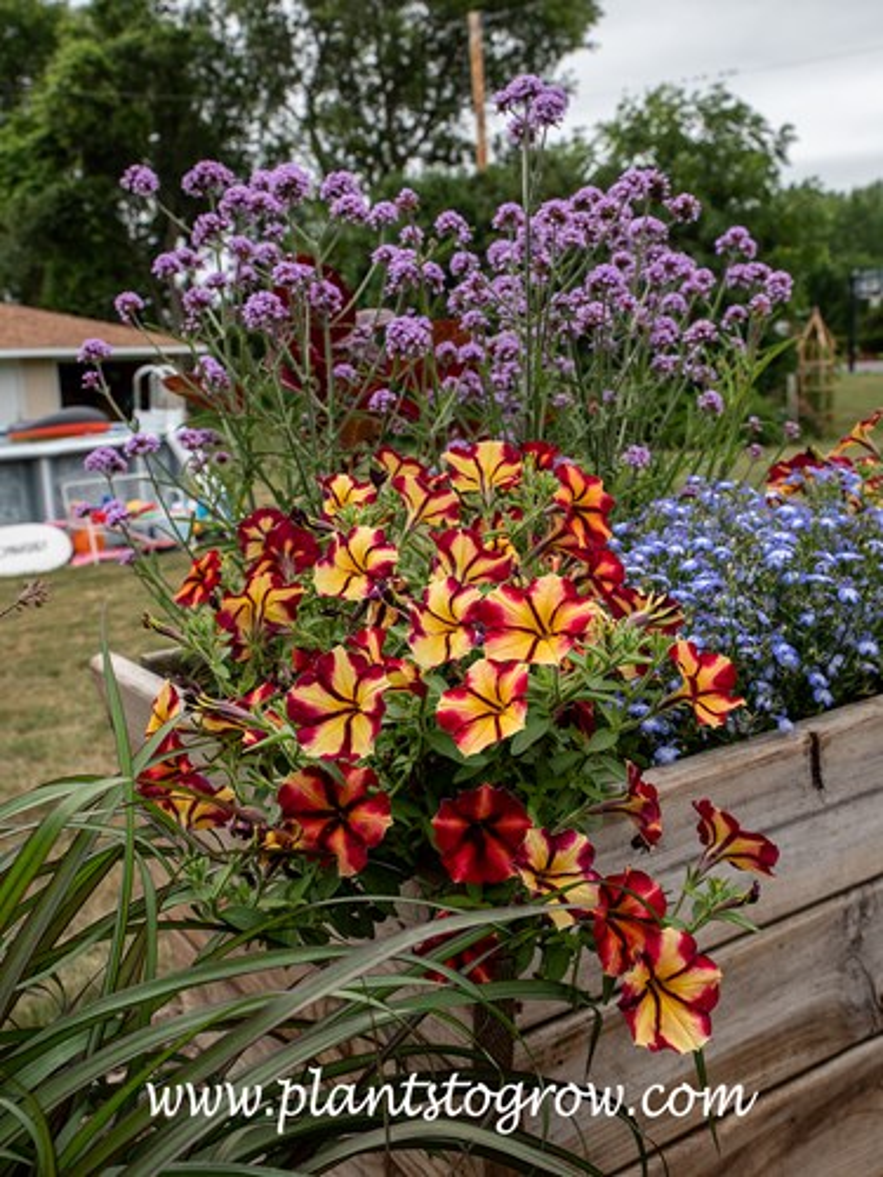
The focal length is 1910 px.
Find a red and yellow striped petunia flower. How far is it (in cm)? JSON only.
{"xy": [669, 994], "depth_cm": 102.9}
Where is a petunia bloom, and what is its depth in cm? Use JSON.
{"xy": [535, 620], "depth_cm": 104.3}
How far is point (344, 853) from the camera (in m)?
1.029
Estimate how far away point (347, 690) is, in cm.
103.5
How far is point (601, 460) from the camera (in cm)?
126.3
